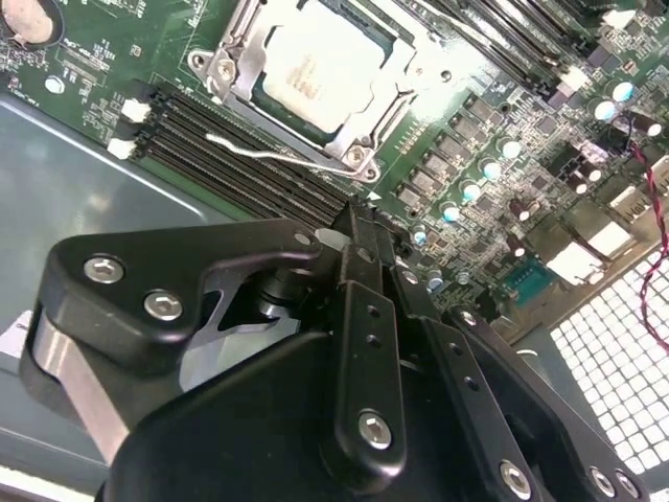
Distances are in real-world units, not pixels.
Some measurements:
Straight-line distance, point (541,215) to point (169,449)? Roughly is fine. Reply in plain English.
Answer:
Estimated: 21cm.
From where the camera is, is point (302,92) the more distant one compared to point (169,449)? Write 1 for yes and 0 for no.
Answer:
1
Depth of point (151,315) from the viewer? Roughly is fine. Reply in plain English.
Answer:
Estimated at 7cm.
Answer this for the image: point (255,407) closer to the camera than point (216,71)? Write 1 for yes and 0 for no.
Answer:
1
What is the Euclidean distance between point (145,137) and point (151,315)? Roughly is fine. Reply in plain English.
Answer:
I'd say 15cm.
